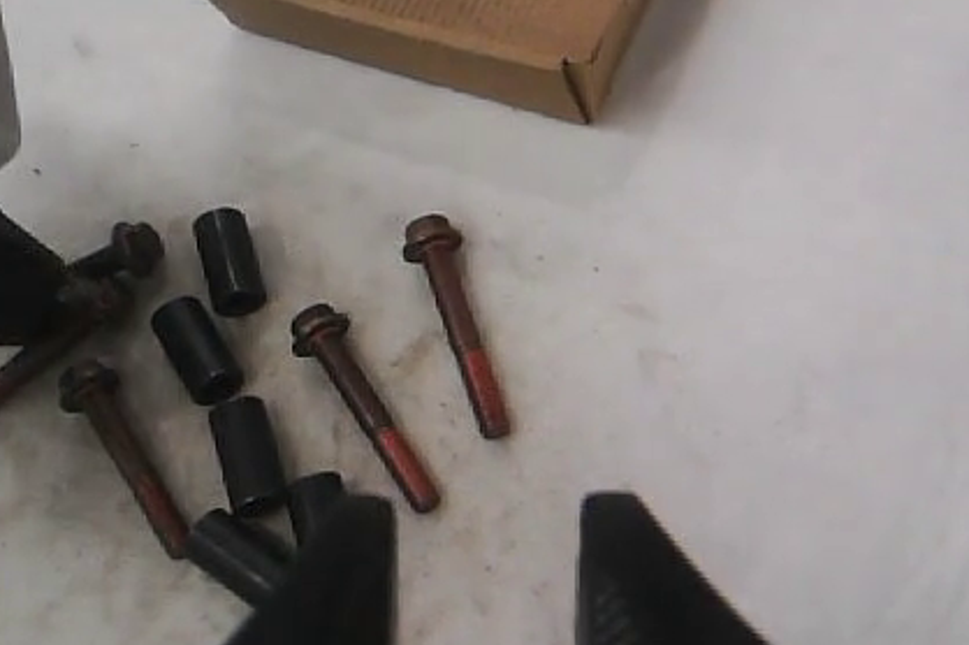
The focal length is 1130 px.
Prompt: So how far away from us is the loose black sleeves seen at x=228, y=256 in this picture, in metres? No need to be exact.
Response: 0.38 metres

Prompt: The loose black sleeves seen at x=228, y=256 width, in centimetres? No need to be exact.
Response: 2 centimetres

